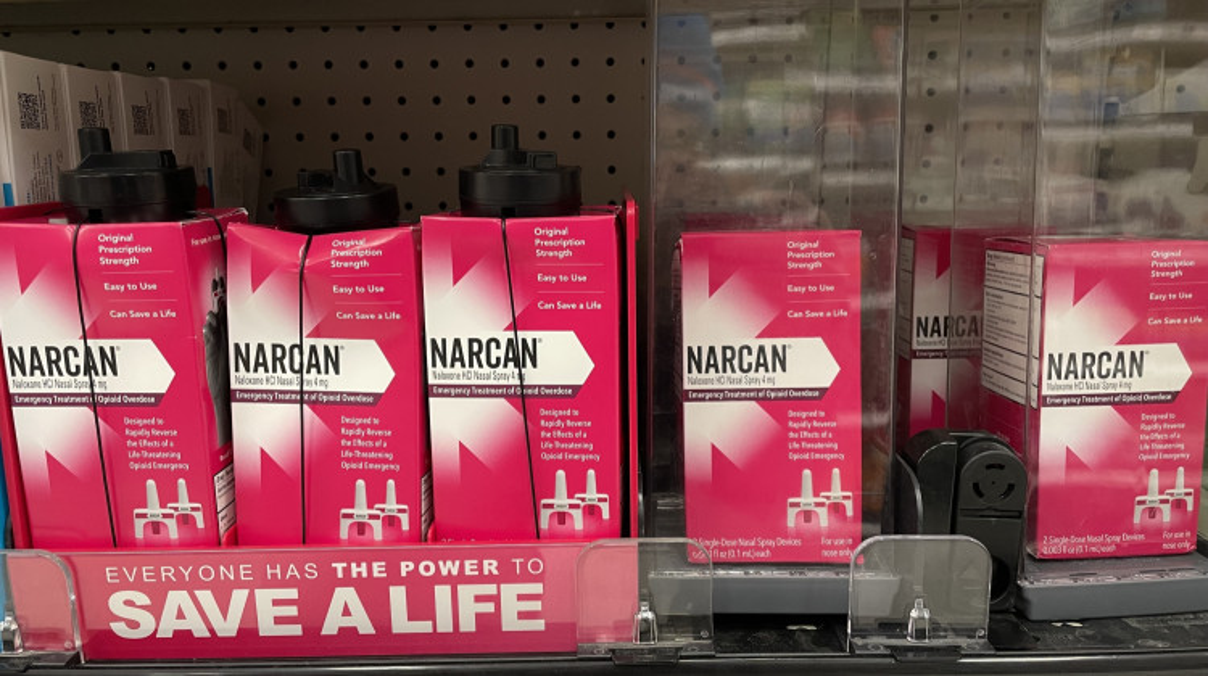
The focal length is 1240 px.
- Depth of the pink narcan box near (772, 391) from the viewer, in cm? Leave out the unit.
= 45
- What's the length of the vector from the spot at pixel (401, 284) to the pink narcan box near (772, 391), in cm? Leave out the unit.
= 14
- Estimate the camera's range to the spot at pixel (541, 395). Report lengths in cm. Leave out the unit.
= 44
